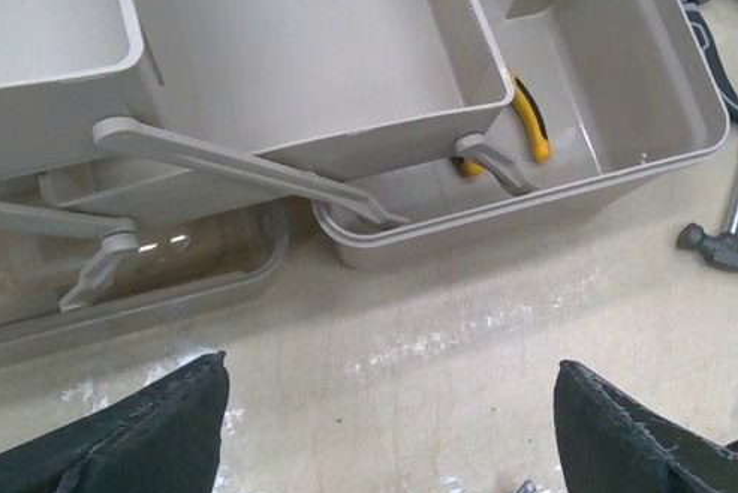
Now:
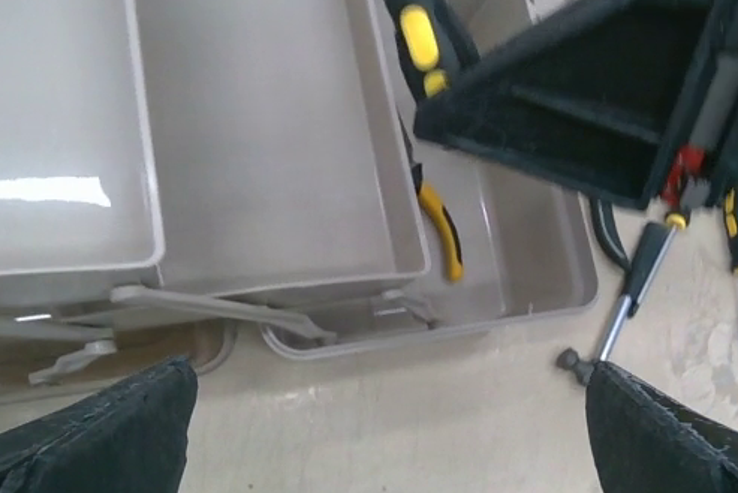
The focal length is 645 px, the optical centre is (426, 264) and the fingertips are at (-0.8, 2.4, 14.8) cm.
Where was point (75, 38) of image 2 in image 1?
out of view
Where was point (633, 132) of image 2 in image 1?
out of view
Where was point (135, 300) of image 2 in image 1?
[127, 141]
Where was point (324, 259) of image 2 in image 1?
[373, 91]
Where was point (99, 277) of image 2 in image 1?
[73, 110]
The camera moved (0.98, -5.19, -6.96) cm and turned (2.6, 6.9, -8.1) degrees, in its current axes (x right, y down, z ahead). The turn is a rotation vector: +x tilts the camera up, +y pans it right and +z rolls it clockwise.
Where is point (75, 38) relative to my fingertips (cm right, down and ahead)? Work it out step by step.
Same point in image 1: out of view, so can't triangulate
Estimated depth ≈ 25.7 cm
Right of the camera = (x - centre x) · depth / focal length = (75 - 426) · 25.7 / 645 = -14.0 cm
Down from the camera = (y - centre y) · depth / focal length = (38 - 264) · 25.7 / 645 = -9.0 cm
Offset = (right, down, depth) - fingertips = (-14.0, -9.0, 25.7) - (-0.8, 2.4, 14.8) = (-13.2, -11.4, 10.9) cm
Between the fingers? no
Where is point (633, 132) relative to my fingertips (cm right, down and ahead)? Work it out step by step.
Same point in image 1: out of view, so can't triangulate
Estimated depth ≈ 19.2 cm
Right of the camera = (x - centre x) · depth / focal length = (633 - 426) · 19.2 / 645 = 6.2 cm
Down from the camera = (y - centre y) · depth / focal length = (132 - 264) · 19.2 / 645 = -3.9 cm
Offset = (right, down, depth) - fingertips = (6.2, -3.9, 19.2) - (-0.8, 2.4, 14.8) = (7.0, -6.3, 4.4) cm
Between the fingers? no
